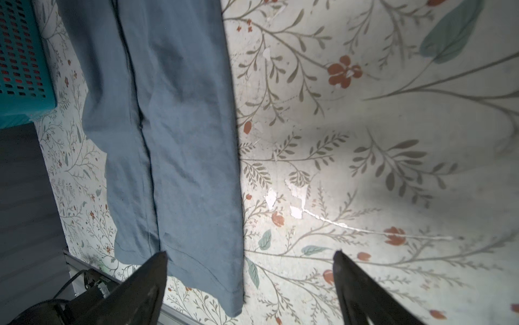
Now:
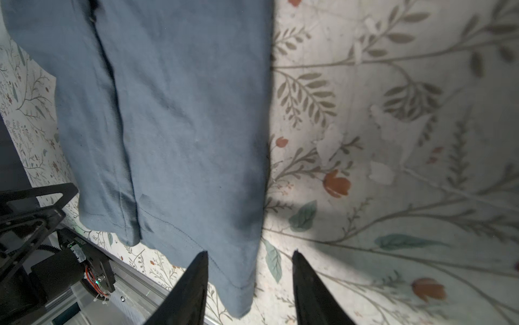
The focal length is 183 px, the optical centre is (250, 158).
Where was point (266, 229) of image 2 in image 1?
[246, 250]
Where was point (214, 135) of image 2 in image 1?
[212, 193]
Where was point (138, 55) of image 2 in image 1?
[168, 149]
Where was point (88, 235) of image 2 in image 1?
[114, 272]
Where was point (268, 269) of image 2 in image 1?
[251, 279]
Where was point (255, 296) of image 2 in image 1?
[245, 302]
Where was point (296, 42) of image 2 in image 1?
[249, 149]
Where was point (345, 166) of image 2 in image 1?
[280, 209]
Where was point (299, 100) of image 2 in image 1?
[254, 175]
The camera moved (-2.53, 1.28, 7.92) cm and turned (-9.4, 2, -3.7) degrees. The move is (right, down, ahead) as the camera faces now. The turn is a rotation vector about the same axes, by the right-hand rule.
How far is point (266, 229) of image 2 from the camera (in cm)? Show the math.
Same point in image 1: (246, 250)
Lens distortion: small, but non-square pixels can throw off triangulation
Estimated depth ≈ 11.7 cm
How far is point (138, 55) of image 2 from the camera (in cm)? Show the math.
Same point in image 1: (168, 149)
Lens distortion: small, but non-square pixels can throw off triangulation
Estimated depth ≈ 11.4 cm
